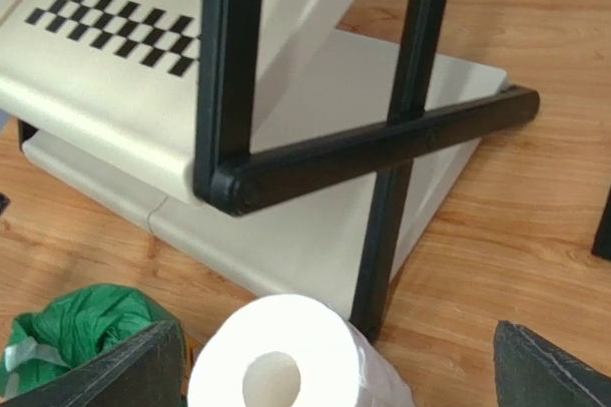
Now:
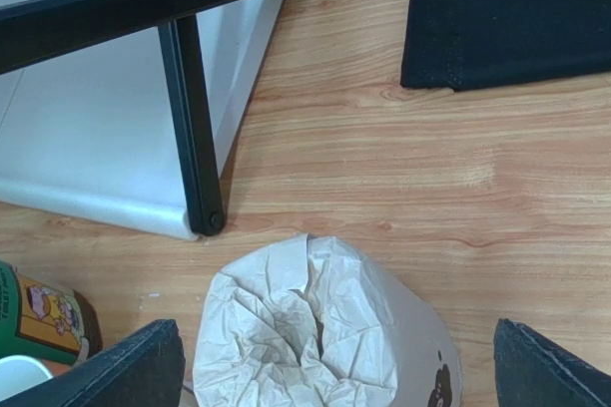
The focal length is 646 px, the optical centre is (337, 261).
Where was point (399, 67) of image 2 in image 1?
[593, 233]
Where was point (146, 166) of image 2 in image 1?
[320, 262]
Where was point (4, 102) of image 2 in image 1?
hidden
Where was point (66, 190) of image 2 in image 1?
[238, 254]
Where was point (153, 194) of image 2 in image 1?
[321, 291]
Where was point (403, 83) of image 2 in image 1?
[594, 251]
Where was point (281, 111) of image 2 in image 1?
[461, 237]
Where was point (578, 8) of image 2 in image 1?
out of view
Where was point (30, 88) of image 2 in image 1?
hidden
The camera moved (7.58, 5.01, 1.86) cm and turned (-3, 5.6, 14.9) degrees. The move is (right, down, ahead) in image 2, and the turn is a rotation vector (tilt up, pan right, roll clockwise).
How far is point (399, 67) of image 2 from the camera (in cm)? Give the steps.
Match in image 1: (593, 233)
Lens distortion: small
Corrected for the turn = (593, 233) rotated by (3, -5.6, -14.9) degrees = (505, 145)
Shift in x = 505 - 399 = 106 px
Pixels from centre = 505 - 337 = 168 px
Depth = (focal length * move right - pixels from centre * move ahead) / shift = (646 * 7.58 - 168 * 1.86) / 106 = (4896.68 - 312.48) / 106 = 4584.2 / 106 = 43.2 cm
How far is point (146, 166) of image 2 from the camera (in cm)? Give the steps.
Match in image 1: (320, 262)
Lens distortion: small
Corrected for the turn = (320, 262) rotated by (3, -5.6, -14.9) degrees = (254, 241)
Shift in x = 254 - 146 = 108 px
Pixels from centre = 254 - 337 = -83 px
Depth = (focal length * move right - pixels from centre * move ahead) / shift = (646 * 7.58 - (-83) * 1.86) / 108 = (4896.68 - (-154.38)) / 108 = 5051.06 / 108 = 46.8 cm
